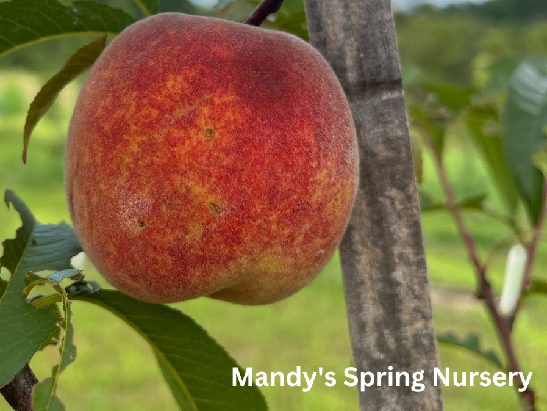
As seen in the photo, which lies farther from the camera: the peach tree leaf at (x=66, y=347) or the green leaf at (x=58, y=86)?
the green leaf
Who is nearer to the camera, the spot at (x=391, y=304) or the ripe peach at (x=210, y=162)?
the ripe peach at (x=210, y=162)
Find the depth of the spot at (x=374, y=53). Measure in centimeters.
approximately 29.9 centimetres
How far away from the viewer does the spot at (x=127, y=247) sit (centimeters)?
approximately 24.4 centimetres
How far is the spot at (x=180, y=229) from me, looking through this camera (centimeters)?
approximately 23.9 centimetres
